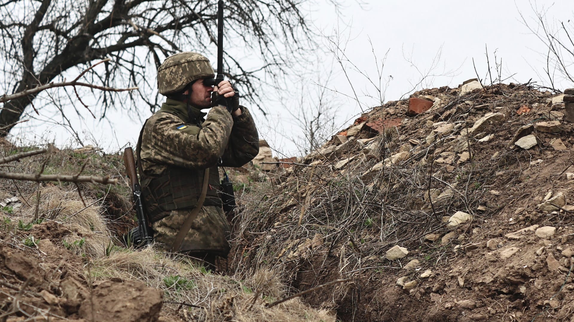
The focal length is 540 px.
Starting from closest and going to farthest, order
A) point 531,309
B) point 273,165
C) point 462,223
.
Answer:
1. point 531,309
2. point 462,223
3. point 273,165

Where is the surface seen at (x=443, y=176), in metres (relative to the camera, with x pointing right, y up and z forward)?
(1.27, -0.13, 4.40)

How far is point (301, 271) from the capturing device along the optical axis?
163 inches

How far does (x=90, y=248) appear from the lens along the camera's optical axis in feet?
12.0

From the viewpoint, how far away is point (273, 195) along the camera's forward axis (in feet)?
17.7

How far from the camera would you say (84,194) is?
5.50 m

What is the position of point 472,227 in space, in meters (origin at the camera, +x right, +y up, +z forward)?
(1.29, -0.46, 3.76)

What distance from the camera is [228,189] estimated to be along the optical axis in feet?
15.3

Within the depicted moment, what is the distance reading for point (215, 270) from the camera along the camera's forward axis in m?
4.23

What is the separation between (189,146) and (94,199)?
2050 mm

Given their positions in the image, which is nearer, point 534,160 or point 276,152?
point 534,160

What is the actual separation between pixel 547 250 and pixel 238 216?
3.03 metres

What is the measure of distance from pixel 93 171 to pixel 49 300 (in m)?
4.57

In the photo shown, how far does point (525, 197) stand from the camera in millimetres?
3773

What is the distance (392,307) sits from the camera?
11.5 feet

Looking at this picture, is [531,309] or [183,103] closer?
[531,309]

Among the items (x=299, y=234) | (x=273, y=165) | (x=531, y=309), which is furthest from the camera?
(x=273, y=165)

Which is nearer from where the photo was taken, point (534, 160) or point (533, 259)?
point (533, 259)

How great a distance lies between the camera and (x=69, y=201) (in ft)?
15.5

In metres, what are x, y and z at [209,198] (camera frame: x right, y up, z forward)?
(-0.61, -0.30, 4.28)

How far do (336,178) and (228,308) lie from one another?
212cm

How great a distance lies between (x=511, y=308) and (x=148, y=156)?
8.82ft

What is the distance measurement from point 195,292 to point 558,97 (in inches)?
140
